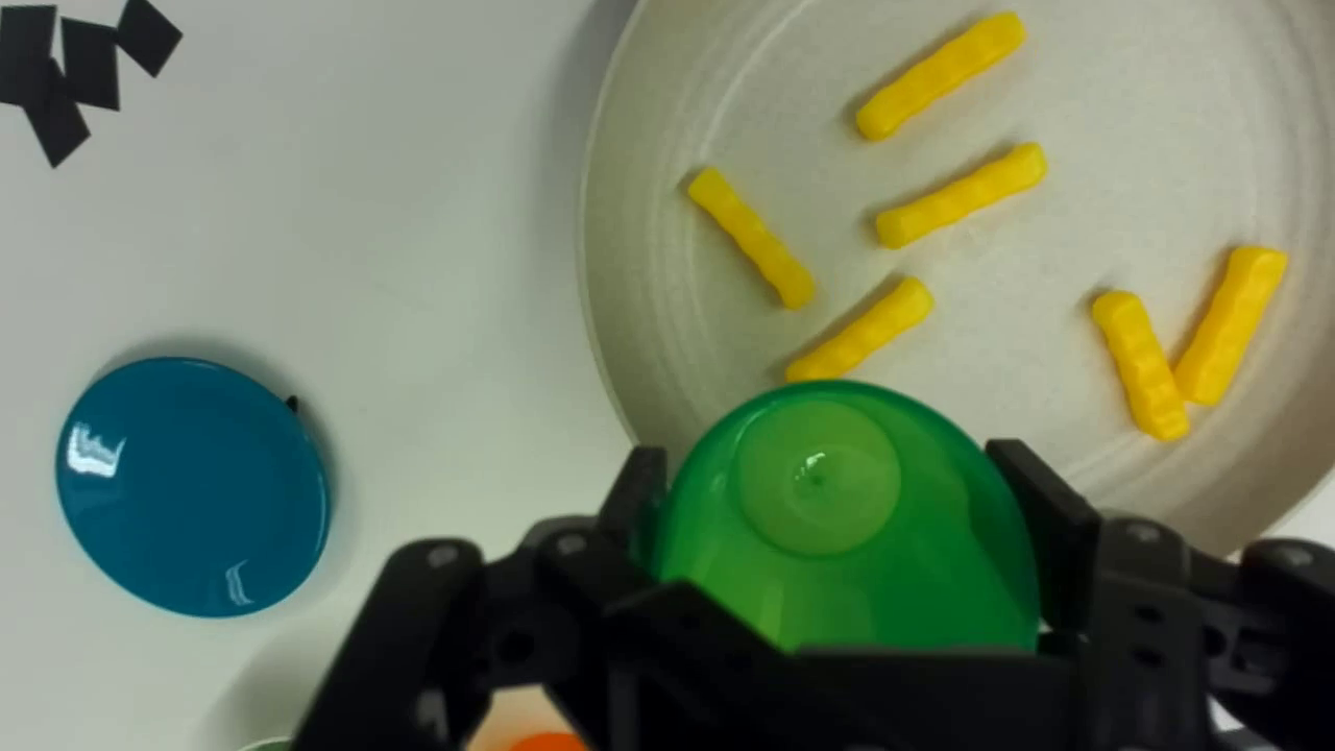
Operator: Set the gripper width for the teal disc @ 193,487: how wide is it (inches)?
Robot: 3.9 in
